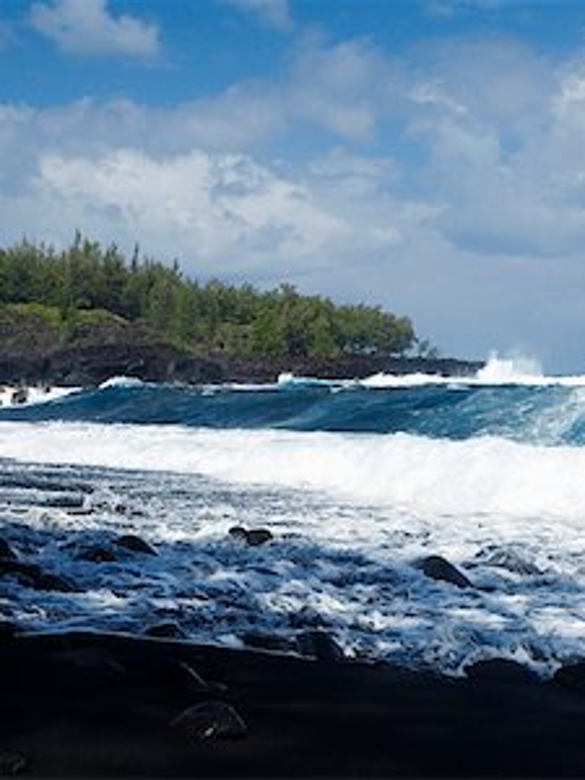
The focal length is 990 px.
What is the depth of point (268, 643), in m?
6.10
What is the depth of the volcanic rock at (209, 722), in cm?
437.9
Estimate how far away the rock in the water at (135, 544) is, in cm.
906.6
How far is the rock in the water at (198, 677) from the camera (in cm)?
502.1
